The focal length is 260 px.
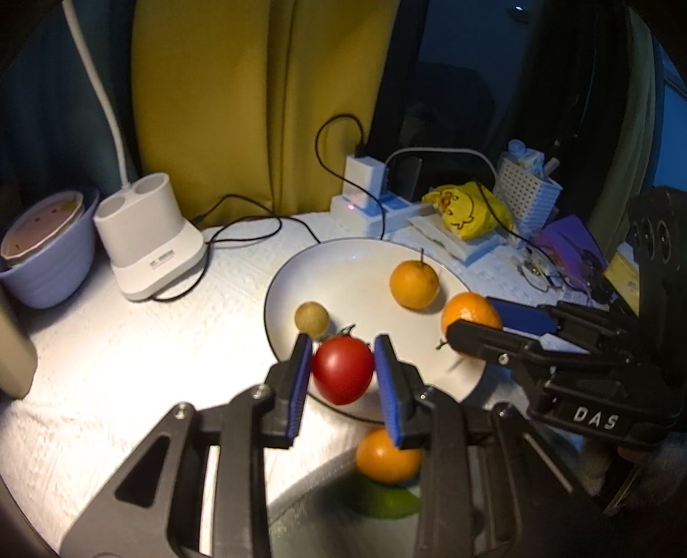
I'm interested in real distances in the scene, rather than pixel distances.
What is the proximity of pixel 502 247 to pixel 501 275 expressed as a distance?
0.256 feet

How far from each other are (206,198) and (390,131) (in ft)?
0.912

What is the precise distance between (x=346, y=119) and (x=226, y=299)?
0.226 meters

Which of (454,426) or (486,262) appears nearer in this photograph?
(454,426)

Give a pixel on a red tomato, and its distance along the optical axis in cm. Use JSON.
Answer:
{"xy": [342, 370], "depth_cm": 10.8}

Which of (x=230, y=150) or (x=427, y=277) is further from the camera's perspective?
(x=230, y=150)

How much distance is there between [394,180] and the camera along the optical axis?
13.62 inches

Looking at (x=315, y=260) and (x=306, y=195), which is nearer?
(x=315, y=260)

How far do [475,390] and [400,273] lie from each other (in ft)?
0.380

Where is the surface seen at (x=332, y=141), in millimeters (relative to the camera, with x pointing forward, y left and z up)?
(273, 10, 157)

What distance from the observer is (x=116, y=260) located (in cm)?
19.0

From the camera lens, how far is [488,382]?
185 millimetres

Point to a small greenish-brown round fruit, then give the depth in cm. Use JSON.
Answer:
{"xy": [311, 319], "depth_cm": 18.4}

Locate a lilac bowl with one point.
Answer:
[47,253]

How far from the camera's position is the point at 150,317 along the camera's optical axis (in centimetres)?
18.1

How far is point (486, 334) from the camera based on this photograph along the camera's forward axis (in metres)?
0.119

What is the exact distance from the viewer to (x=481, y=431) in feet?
0.201

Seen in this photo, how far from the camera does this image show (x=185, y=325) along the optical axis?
0.605 feet

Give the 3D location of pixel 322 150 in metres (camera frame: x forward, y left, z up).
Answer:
(0.279, 0.022, 0.147)

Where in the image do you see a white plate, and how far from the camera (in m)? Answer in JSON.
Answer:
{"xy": [365, 266], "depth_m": 0.250}

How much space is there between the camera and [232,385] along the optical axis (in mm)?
158
